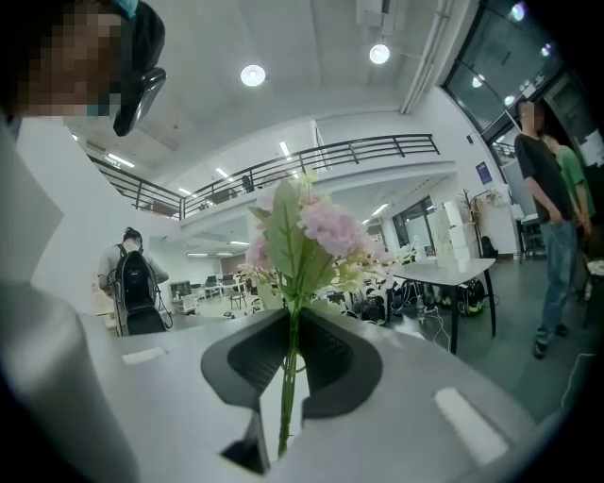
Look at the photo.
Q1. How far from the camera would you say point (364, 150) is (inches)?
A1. Depth: 113.8 in.

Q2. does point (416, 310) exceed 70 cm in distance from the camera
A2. Yes

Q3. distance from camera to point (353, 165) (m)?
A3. Its depth is about 2.583 m.

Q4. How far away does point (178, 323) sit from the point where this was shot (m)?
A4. It's 2.571 m away.

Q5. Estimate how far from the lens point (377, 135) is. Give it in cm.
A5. Looks like 291.5 cm.

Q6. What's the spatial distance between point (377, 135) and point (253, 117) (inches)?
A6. About 133.3 in.

